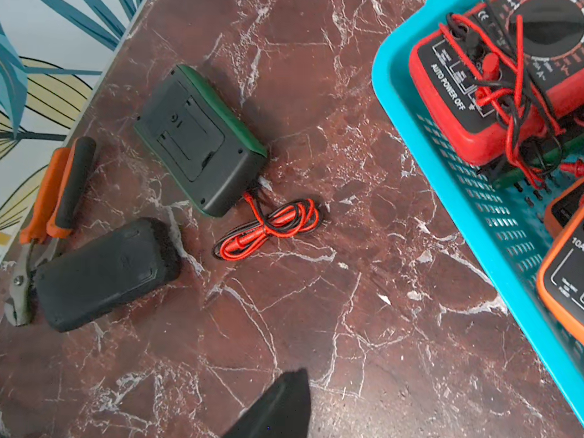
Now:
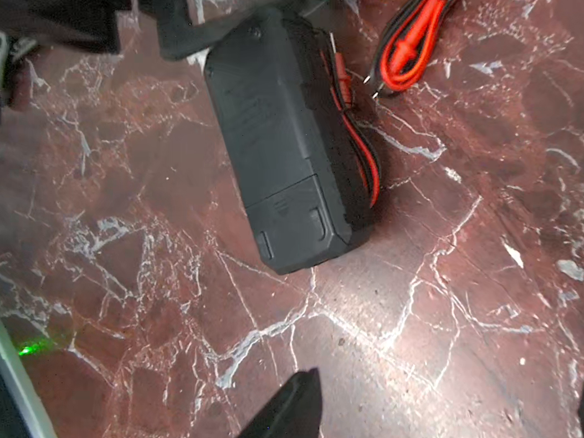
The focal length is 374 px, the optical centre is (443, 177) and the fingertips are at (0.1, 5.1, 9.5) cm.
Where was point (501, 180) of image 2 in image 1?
[369, 259]
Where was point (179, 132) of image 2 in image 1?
[169, 297]
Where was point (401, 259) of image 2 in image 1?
[325, 325]
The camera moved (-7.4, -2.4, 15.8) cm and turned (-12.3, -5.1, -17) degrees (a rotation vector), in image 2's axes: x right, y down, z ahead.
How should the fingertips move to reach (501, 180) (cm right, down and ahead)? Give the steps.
Same point in image 1: (369, 259)
Lens distortion: small
Corrected for the turn = (369, 259) rotated by (12.3, 5.1, 17) degrees = (395, 159)
Shift in x = 395 - 501 = -106 px
Pixels from centre = 395 - 443 = -48 px
Depth = (focal length * move right - pixels from centre * move ahead) / shift = (374 * (-7.4) - (-48) * 15.8) / (-106) = (-2767.6 - (-758.4)) / (-106) = -2009.2 / (-106) = 19.0 cm
Right of the camera = (x - centre x) * depth / focal length = (501 - 443) * 19.0 / 374 = 2.9 cm
Down from the camera = (y - centre y) * depth / focal length = (180 - 177) * 19.0 / 374 = 0.2 cm
Offset = (right, down, depth) - fingertips = (2.9, 0.2, 19.0) - (0.1, 5.1, 9.5) = (2.8, -4.9, 9.5) cm
Between the fingers? no
